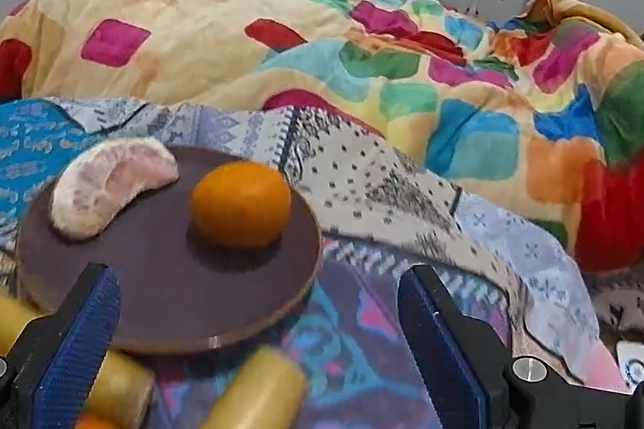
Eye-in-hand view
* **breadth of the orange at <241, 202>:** 6.3cm
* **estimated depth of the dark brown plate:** 27.1cm
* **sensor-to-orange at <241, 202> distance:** 28.6cm
